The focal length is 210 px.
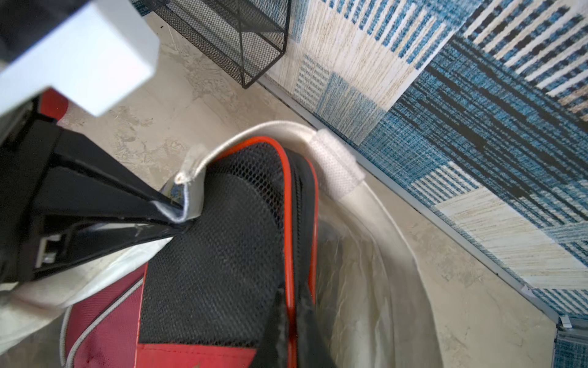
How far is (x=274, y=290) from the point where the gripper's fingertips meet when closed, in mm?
11

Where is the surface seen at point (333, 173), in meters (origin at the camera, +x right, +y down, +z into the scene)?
(0.028, -0.005, 0.135)

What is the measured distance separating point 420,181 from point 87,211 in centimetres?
52.1

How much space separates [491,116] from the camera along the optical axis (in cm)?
30.0

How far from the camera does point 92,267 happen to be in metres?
0.128

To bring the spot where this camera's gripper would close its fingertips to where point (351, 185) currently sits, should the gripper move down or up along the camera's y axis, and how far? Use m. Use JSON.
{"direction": "up", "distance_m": 0.048}

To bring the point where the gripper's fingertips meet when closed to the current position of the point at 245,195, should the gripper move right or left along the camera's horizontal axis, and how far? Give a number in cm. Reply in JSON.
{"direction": "left", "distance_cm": 2.8}

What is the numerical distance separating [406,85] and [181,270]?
39.4 centimetres

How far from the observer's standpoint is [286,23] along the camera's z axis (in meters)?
0.368

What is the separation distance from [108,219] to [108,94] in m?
0.068

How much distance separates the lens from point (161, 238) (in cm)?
14.1

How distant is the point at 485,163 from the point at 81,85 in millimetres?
486

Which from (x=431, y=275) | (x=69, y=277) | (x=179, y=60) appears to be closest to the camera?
(x=69, y=277)

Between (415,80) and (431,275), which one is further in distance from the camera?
(431,275)

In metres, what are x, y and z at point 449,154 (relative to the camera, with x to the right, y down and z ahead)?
(0.291, -0.046, 0.376)

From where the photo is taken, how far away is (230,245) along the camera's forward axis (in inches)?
4.88

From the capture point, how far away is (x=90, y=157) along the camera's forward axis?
0.351 ft

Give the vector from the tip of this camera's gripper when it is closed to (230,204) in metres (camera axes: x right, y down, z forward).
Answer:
(-0.039, -0.038, 0.036)

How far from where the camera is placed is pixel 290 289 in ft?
0.273

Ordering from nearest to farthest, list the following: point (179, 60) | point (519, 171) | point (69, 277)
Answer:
point (69, 277), point (519, 171), point (179, 60)

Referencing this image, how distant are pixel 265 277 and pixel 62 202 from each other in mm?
94

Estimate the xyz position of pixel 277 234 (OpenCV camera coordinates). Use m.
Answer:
(-0.007, 0.026, 0.108)

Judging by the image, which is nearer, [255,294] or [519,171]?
[255,294]

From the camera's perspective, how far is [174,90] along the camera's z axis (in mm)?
447

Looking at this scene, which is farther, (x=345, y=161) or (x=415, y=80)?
(x=415, y=80)

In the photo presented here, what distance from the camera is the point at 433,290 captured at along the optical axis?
1.289 feet

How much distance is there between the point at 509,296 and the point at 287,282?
0.581 meters
